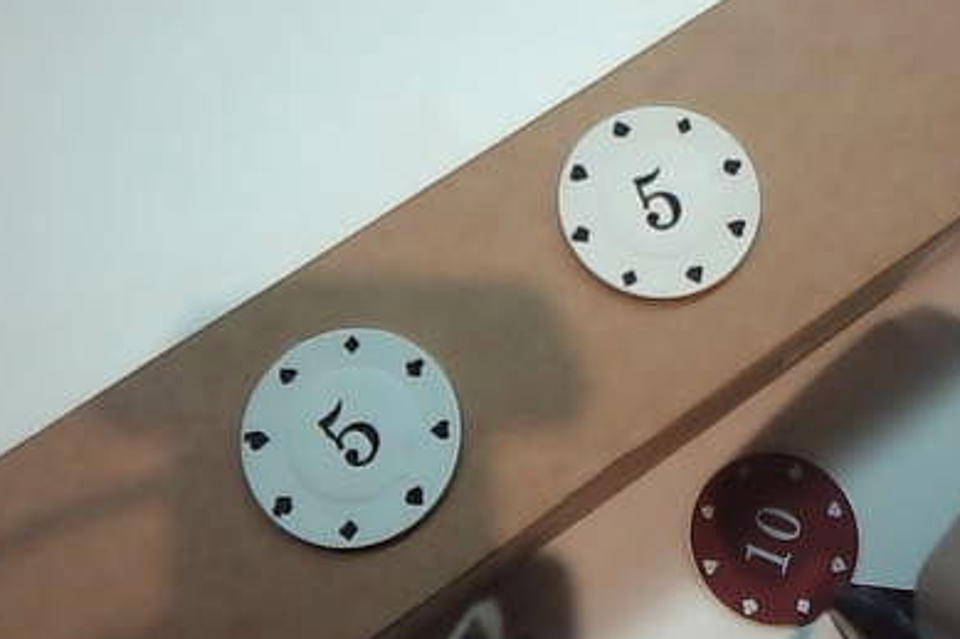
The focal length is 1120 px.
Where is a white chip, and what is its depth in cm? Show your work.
Position in the image: (356, 418)
Endpoints: (250, 488), (449, 388)
Apparent size = √((449 − 250)² + (488 − 388)²) = 223 px
Actual size ≈ 3.8 cm
Distance = focal length × actual size ÷ apparent size = 1120 × 3.8 ÷ 223 = 19.1 cm
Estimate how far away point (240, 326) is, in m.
0.206
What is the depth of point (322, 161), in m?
0.285
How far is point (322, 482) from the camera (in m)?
0.196
